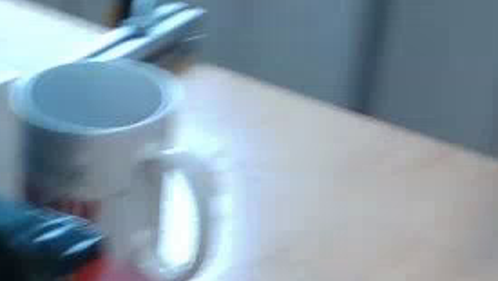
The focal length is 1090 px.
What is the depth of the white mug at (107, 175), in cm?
56.6
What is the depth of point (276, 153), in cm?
70.2
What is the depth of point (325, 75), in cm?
139.9
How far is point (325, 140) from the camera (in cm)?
71.7
